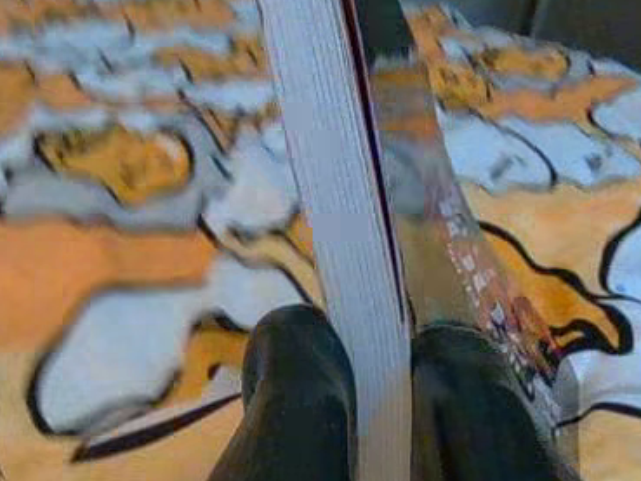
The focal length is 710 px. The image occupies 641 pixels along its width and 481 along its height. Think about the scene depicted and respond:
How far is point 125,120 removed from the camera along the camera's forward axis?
21.10 inches

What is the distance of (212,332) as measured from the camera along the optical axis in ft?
1.006

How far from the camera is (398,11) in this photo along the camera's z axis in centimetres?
12.8

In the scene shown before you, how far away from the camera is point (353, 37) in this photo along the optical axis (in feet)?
0.287

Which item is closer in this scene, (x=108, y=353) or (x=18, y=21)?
(x=108, y=353)

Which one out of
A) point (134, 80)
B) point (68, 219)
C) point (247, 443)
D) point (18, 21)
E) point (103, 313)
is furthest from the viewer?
point (18, 21)

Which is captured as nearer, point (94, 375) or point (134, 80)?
point (94, 375)

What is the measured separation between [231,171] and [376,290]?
390 mm

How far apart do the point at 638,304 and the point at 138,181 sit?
0.293 m

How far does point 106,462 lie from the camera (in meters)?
0.243

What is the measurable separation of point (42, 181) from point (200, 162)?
0.101m

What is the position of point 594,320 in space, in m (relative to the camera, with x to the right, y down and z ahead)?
(0.123, 0.036, 0.317)

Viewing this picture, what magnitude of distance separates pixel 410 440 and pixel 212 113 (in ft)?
1.673

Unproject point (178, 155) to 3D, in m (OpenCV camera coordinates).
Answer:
(-0.096, -0.057, 0.486)

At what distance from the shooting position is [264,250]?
37.4cm

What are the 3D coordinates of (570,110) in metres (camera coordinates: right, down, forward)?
(0.231, -0.119, 0.665)

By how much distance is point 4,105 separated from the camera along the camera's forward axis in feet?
1.781

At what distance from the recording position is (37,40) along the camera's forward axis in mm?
709

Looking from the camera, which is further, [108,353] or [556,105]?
[556,105]

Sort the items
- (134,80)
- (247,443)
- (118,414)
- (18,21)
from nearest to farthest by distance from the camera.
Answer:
(247,443), (118,414), (134,80), (18,21)

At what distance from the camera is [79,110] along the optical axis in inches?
21.48

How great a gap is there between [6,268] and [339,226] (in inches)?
11.78
